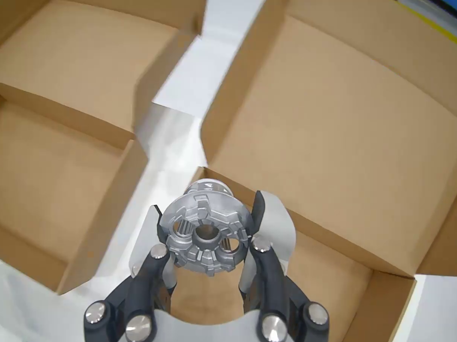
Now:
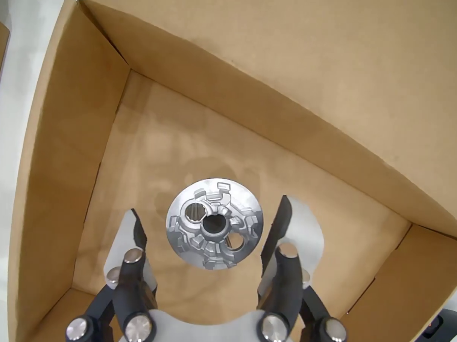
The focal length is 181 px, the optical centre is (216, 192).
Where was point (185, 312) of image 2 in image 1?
hidden
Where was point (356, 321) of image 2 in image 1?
out of view
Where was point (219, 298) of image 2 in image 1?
hidden
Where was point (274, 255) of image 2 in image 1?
on the gripper
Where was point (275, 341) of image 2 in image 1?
on the gripper
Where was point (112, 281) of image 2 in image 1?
on the gripper
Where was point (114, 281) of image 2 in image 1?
on the gripper
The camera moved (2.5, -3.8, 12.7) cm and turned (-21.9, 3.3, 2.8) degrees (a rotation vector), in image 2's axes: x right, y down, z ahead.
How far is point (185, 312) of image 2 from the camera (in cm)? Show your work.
Match in image 1: hidden, so can't triangulate
Depth ≈ 20.5 cm
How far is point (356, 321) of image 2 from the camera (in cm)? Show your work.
Match in image 1: out of view, so can't triangulate
Depth ≈ 19.7 cm
